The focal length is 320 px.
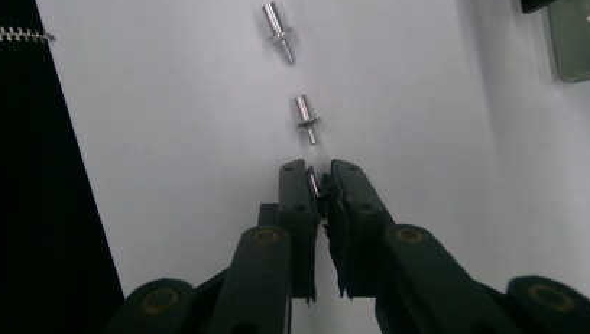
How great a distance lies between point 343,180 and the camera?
0.272ft

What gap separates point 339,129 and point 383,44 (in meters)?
0.032

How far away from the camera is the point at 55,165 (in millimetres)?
126

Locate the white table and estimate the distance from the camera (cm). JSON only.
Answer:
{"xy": [172, 138], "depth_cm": 11.1}

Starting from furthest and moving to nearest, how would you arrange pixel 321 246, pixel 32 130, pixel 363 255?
pixel 32 130 → pixel 321 246 → pixel 363 255

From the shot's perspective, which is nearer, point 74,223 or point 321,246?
point 321,246

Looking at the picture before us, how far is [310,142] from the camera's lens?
4.27 inches

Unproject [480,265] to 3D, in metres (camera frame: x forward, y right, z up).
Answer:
(0.115, 0.068, -0.036)

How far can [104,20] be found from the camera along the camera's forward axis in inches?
4.18

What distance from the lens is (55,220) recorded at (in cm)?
12.9

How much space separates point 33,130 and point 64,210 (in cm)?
3.4

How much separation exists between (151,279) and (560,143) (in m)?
0.155

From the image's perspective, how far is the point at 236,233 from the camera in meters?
0.114

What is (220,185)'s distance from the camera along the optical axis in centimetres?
11.2

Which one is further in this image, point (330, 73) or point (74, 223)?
point (74, 223)

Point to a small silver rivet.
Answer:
(314, 185)

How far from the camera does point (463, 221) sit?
113 millimetres

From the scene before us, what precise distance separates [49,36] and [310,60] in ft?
0.299

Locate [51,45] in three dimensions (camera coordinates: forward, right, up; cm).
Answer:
(10.7, -8.5, 4.2)
